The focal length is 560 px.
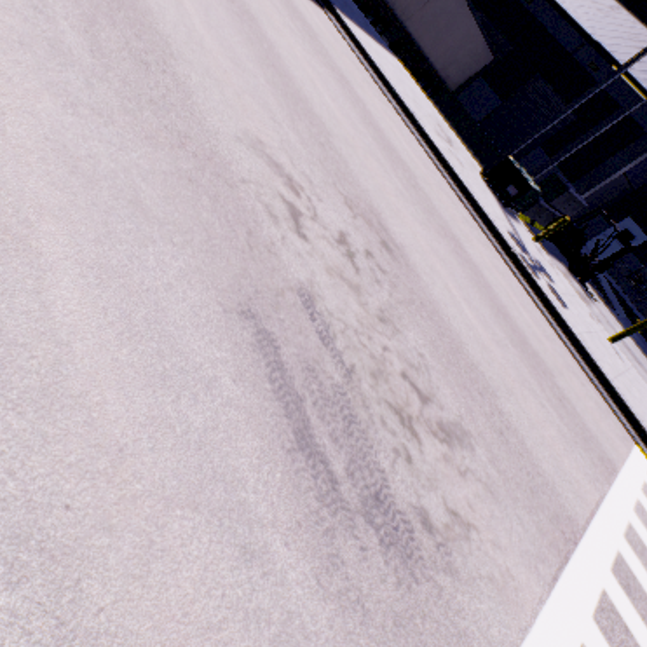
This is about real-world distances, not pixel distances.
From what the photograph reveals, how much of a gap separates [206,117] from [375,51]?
48.3ft

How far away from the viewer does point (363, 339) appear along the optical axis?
6.13m

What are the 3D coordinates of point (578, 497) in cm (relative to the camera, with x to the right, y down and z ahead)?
(339, 231, 849)

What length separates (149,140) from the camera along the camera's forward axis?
16.3ft

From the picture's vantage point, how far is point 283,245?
5.91 m

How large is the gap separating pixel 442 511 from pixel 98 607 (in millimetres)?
3524

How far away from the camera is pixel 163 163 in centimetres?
494

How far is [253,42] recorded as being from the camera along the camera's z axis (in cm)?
940

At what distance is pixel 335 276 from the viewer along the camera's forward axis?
255 inches

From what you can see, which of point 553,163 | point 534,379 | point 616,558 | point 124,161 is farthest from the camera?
point 553,163

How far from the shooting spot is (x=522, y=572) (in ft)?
19.5

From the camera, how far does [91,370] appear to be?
10.3ft

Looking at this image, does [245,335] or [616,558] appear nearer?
[245,335]

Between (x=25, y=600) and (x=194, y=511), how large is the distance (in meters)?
1.05

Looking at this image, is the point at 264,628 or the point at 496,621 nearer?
the point at 264,628

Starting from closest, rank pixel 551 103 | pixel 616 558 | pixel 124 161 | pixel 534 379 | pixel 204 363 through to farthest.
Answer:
pixel 204 363 → pixel 124 161 → pixel 616 558 → pixel 534 379 → pixel 551 103

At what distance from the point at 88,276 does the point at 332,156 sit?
628 cm

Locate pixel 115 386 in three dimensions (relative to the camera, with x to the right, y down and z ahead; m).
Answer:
(-1.24, 0.37, 3.23)

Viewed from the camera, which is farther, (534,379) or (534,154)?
(534,154)

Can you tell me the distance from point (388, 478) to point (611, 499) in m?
6.16

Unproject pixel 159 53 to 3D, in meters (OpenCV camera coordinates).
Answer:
(-1.97, -3.26, 6.20)

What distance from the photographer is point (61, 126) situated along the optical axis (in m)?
4.08

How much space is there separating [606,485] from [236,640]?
8418 millimetres
